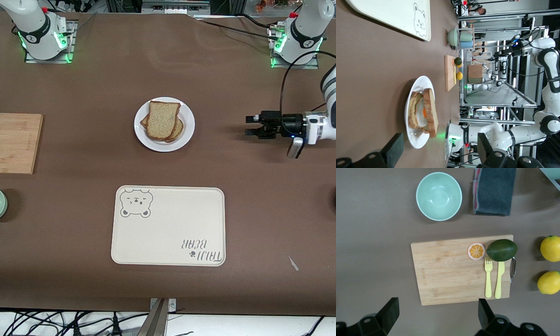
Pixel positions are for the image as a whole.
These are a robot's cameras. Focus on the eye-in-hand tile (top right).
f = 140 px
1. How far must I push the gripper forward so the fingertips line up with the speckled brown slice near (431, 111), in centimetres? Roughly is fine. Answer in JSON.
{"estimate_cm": 22}
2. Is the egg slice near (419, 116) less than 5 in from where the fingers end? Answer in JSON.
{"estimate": false}
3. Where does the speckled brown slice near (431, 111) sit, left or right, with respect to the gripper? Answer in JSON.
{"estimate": "left"}
